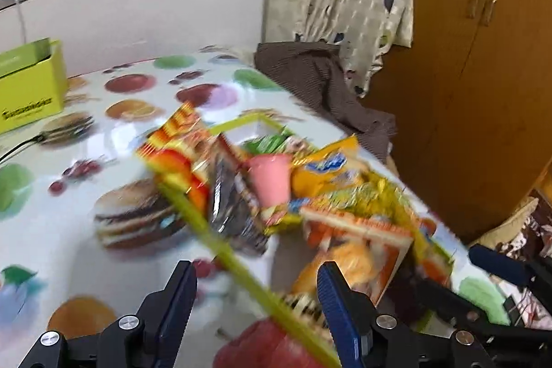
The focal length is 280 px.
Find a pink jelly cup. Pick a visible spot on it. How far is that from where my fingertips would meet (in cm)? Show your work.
Where the fingertips would meet: pixel (253, 269), depth ≈ 13.1 cm
Pink jelly cup: pixel (268, 169), depth ≈ 23.0 cm
Forward = object depth - fingertip depth = 23.0 - 13.1 = 9.9 cm
Right of the fingertips ≈ 1.1 cm
Down from the fingertips ≈ -5.8 cm
Total distance = sqrt(forward^2 + right^2 + down^2) = sqrt(9.9^2 + 1.1^2 + (-5.8)^2) = 11.5 cm
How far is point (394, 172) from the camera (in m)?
0.75
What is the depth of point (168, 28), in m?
0.61
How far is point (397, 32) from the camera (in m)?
0.76
